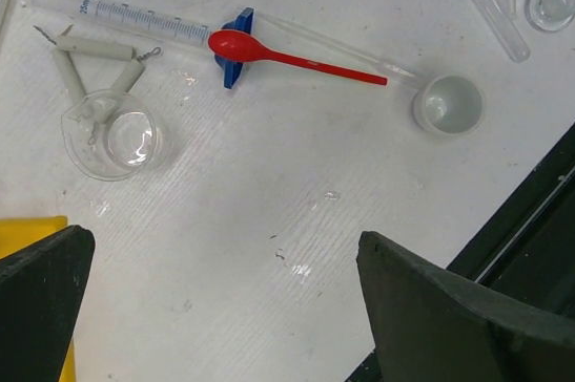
Q1. After the wrist spins the camera 180 degrees about its viewing axis, where does the test tube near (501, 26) appear, right or left?
A1. Left

Q2. Would the test tube get closer to the centre if the camera's view shifted left?
A2. No

